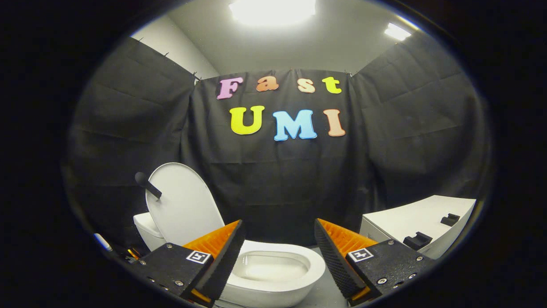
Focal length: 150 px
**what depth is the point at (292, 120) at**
1.21 m

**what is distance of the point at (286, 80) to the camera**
1.29 m

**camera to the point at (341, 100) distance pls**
1.25 m

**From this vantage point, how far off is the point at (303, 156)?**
1.18 m

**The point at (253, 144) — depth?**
1.19 m

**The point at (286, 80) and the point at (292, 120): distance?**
0.53 m

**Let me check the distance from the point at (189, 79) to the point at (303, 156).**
1.54 m

